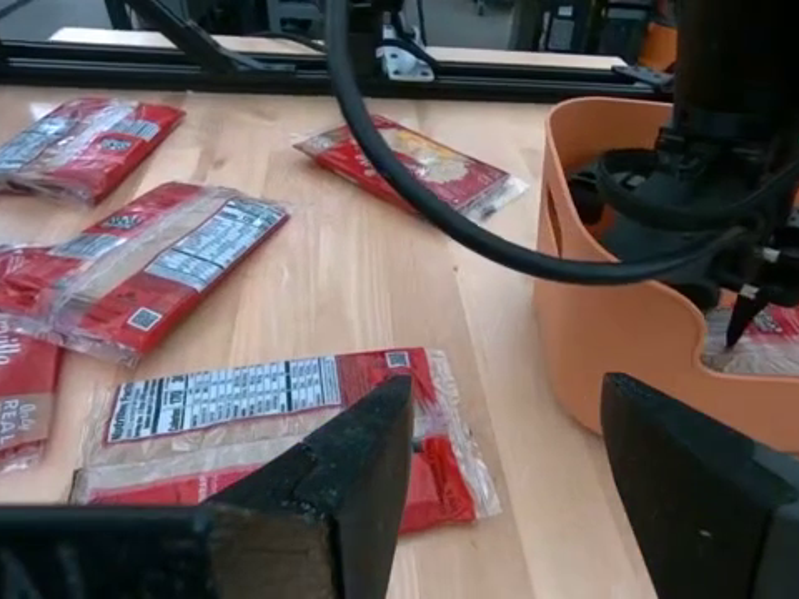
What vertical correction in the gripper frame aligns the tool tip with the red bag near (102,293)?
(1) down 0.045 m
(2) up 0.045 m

1

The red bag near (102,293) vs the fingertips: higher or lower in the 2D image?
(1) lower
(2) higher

2

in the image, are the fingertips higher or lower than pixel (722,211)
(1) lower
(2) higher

1

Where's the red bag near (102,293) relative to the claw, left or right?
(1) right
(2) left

2

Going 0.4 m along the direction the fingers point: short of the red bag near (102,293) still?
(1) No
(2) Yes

1

